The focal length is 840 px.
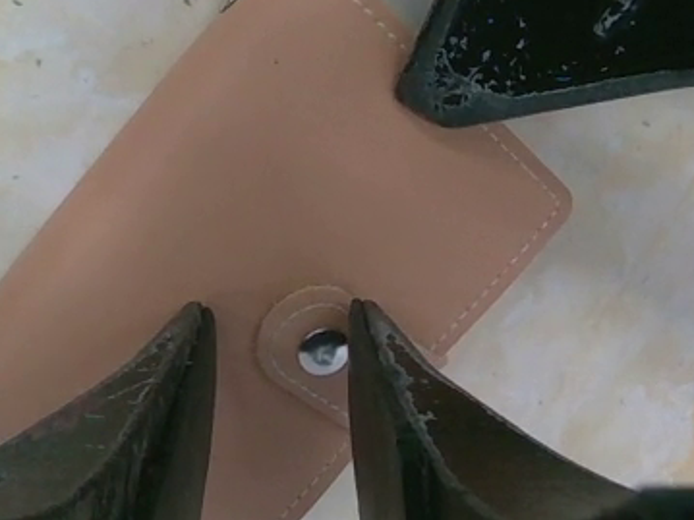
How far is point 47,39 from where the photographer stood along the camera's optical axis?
0.468 ft

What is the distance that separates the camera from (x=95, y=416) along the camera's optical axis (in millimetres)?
92

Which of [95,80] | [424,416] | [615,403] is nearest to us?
[424,416]

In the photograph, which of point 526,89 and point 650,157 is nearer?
point 526,89

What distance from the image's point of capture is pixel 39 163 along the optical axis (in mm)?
151

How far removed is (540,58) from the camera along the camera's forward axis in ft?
0.41

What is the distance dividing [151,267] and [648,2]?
9.0 centimetres

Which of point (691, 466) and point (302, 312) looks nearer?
point (302, 312)

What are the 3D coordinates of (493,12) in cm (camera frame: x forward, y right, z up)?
(12.2, 2.1, 3.6)

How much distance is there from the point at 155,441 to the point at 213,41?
0.263 feet

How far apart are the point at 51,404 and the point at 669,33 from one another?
0.394ft

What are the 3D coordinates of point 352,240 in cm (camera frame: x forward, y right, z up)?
(15.2, 0.1, 0.4)

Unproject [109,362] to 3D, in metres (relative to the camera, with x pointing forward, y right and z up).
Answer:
(0.151, -0.043, -0.018)

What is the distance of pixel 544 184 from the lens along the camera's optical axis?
15.9 centimetres

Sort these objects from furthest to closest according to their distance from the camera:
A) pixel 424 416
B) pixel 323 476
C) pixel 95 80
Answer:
pixel 323 476 → pixel 95 80 → pixel 424 416

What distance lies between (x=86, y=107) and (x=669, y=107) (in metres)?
0.13

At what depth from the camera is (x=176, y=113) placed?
142 mm

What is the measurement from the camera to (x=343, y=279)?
154mm

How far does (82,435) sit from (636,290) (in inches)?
6.09

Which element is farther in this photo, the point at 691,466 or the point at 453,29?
the point at 691,466

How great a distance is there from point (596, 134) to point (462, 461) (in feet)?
0.40

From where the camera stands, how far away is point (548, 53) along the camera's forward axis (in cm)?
12.3

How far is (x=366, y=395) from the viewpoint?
116mm
